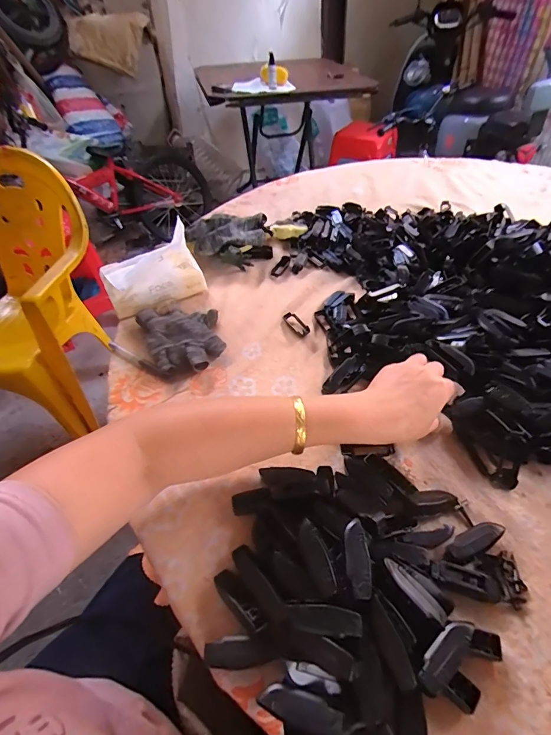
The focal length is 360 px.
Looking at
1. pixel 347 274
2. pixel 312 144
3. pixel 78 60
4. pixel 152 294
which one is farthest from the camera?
pixel 312 144

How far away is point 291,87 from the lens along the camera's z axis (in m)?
1.894

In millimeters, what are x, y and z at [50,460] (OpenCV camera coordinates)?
(-166, 69, 269)

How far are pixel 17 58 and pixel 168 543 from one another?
179.4 cm

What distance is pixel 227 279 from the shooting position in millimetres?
597

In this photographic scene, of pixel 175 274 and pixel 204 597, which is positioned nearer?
pixel 204 597

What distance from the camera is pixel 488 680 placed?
26.6cm

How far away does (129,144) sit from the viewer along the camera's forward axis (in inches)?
79.17

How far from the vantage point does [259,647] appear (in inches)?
10.59

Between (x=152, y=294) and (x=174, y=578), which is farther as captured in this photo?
(x=152, y=294)

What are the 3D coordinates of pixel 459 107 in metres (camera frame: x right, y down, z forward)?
(0.953, -1.347, 1.890)

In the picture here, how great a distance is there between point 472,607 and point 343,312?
35.8 centimetres

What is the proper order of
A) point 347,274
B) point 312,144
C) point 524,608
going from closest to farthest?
point 524,608
point 347,274
point 312,144

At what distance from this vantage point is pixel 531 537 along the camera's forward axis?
326 mm

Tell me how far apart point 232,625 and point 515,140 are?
84.24 inches

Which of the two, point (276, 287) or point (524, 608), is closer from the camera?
point (524, 608)

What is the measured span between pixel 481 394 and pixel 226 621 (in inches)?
12.99

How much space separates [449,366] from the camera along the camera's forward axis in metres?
0.404

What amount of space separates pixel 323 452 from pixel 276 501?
0.080m

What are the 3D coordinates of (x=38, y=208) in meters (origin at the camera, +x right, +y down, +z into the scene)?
(-0.675, -0.453, 1.039)

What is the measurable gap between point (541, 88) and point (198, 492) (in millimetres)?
2029

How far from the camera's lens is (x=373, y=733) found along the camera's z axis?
0.242 metres

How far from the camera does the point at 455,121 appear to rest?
1.912 metres
